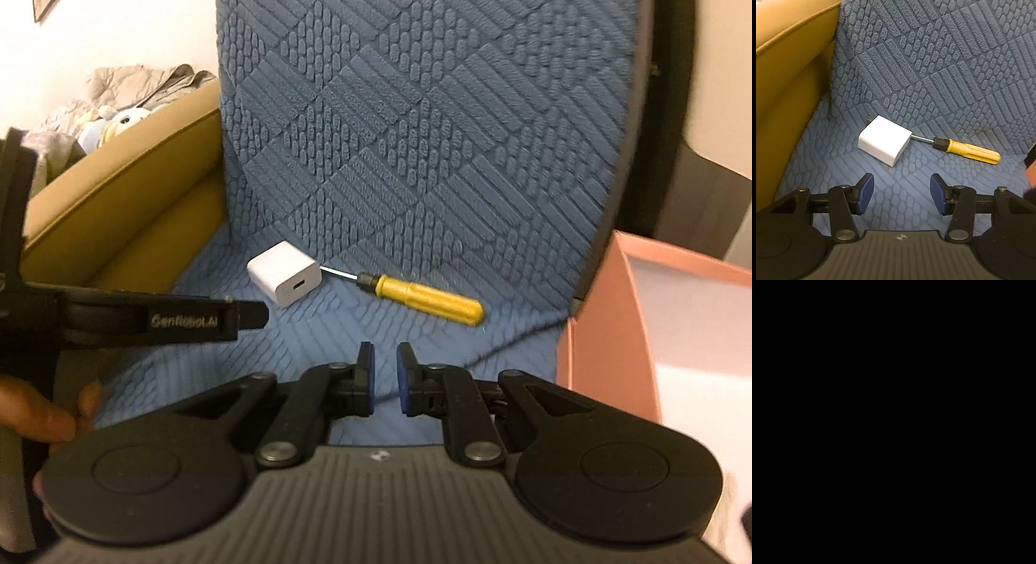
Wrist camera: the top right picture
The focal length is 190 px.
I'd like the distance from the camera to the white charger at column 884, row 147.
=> About 23.9 cm.
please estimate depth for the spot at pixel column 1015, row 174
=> 29.0 cm, roughly.
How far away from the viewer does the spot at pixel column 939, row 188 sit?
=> Approximately 11.4 cm.
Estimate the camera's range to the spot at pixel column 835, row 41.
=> I'd estimate 21.2 cm.
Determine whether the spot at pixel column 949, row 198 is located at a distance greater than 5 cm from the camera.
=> Yep.
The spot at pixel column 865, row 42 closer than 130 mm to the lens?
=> Nope.
